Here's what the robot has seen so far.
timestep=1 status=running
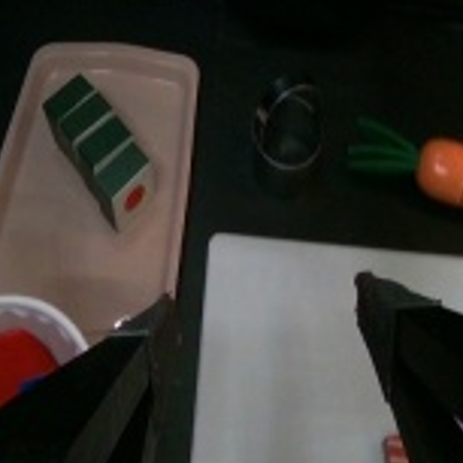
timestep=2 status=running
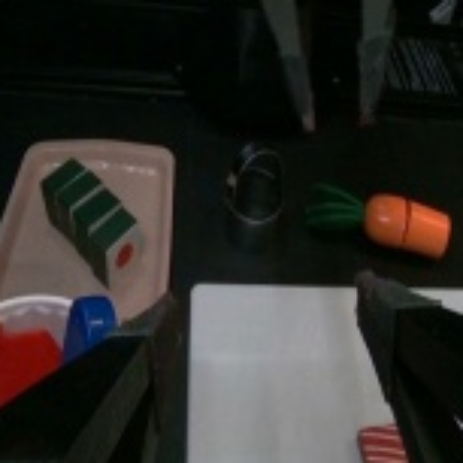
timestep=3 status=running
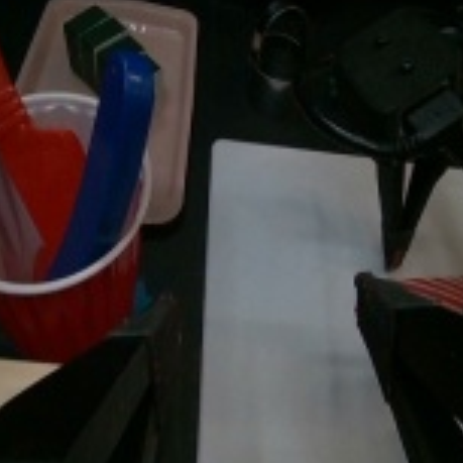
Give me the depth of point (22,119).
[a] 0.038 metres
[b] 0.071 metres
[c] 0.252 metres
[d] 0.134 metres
[c] 0.252 metres
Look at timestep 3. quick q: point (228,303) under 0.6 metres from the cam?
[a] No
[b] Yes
[b] Yes
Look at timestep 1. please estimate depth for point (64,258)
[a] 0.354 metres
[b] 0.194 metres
[a] 0.354 metres
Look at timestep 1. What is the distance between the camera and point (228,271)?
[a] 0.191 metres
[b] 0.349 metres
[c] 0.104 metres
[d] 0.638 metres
[b] 0.349 metres
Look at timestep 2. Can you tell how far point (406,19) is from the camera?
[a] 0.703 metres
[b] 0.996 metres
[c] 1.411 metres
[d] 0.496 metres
[a] 0.703 metres
